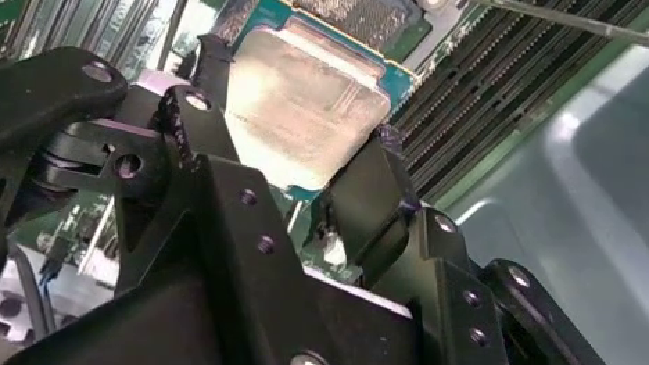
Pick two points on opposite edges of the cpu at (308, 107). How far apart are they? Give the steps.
Real size ≈ 4.2 cm
Endpoints: (232, 61), (365, 142)
Size in pixels = √((365 − 232)² + (142 − 61)²) = 156 px
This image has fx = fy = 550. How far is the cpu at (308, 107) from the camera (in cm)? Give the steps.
Depth = focal length × real size / size in pixels = 550 × 4.2 / 156 = 14.8 cm
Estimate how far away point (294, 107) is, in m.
0.143
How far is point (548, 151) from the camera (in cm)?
18.8
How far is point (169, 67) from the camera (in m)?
0.180
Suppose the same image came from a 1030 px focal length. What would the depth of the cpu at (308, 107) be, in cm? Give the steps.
Depth = focal length × real size / size in pixels = 1030 × 4.2 / 156 = 27.7 cm
